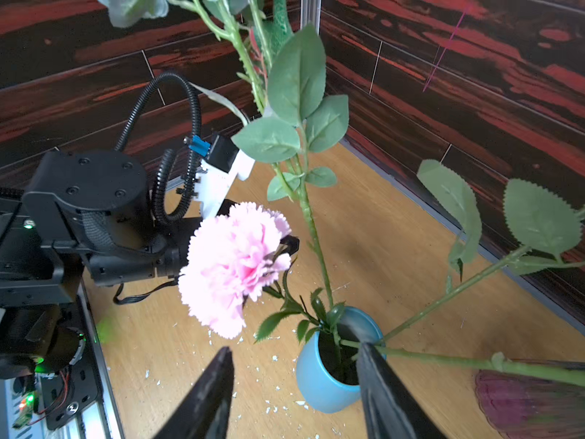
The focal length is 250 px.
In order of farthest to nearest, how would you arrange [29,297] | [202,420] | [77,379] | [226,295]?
[77,379] > [29,297] > [226,295] > [202,420]

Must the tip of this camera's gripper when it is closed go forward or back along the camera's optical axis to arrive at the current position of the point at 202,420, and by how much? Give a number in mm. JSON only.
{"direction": "back", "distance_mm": 27}

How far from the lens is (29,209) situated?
16.9cm

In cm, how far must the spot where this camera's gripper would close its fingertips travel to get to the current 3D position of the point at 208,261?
7.1

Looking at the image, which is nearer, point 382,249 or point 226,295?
point 226,295

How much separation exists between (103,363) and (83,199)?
1.295ft

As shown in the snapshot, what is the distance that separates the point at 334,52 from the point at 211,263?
0.694 m

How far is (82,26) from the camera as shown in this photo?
41.7 centimetres

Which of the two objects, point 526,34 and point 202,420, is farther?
point 526,34

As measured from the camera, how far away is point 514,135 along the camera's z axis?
1.376 ft

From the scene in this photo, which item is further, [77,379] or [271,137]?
[77,379]

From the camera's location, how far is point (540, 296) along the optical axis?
0.495 metres

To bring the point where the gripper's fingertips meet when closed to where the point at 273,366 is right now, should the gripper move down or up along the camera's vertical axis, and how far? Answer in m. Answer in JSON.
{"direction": "down", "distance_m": 0.182}

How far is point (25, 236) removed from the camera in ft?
0.639

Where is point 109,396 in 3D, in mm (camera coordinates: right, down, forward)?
(-296, 265, 395)

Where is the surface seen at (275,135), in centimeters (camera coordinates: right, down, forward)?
(-1.0, -4.6, 14.4)

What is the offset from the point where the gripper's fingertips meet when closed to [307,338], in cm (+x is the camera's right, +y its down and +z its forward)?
(1.7, 7.0, 17.2)

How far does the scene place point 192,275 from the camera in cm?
14.1

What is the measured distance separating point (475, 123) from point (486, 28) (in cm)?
13.9

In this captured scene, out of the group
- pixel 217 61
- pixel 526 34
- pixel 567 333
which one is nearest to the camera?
pixel 526 34

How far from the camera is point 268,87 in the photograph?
12.9 centimetres

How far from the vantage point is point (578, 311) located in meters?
0.462

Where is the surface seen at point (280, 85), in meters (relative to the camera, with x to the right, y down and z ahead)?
(-0.006, -0.067, 0.130)

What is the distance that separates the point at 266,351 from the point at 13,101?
0.601 m

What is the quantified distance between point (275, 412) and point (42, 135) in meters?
0.642

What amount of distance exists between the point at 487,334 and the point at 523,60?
424mm

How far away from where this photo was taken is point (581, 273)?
0.434 metres
